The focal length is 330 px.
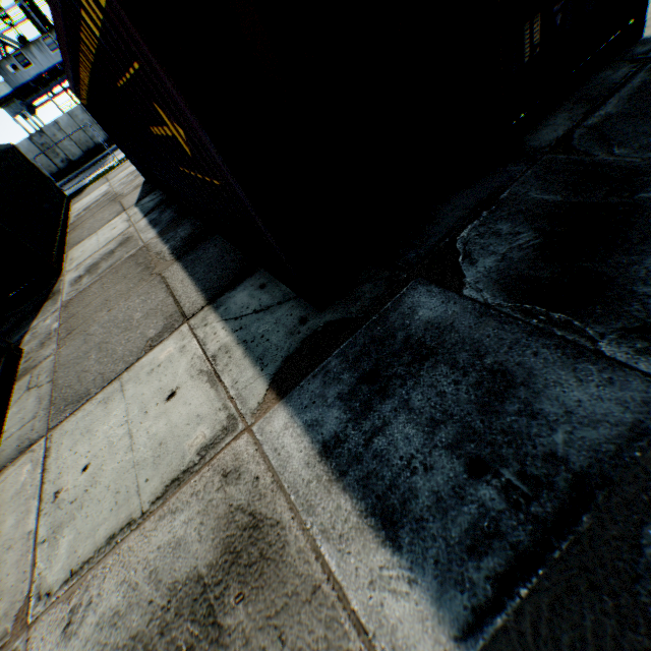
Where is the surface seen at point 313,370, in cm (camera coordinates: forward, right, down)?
(279, -10, 39)

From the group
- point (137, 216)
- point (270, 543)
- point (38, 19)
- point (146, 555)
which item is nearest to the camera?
point (270, 543)

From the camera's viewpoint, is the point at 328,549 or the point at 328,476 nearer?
the point at 328,549

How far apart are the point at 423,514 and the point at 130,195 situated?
42.6 feet

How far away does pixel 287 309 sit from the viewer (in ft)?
11.4

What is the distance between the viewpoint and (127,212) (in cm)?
971

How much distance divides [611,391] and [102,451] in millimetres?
4203

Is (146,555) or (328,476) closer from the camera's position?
(328,476)

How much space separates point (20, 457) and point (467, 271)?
528cm

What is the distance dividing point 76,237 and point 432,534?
1281 centimetres

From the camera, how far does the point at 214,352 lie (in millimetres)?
3545

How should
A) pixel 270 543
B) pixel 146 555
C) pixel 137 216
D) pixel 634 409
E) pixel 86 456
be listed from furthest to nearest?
1. pixel 137 216
2. pixel 86 456
3. pixel 146 555
4. pixel 270 543
5. pixel 634 409

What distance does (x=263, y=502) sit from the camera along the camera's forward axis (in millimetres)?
2227

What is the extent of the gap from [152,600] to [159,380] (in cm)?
205

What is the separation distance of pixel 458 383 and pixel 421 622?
1.28 meters

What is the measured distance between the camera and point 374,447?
2.16 metres

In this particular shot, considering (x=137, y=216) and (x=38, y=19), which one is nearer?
(x=137, y=216)

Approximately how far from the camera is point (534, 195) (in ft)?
9.95

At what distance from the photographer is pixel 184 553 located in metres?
2.23

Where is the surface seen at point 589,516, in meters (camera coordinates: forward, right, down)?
(1.53, 1.24, 0.90)

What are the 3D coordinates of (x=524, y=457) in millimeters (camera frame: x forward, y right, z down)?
(1780, 1088, 720)

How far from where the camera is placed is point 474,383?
2148 mm

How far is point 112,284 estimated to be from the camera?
20.5 ft
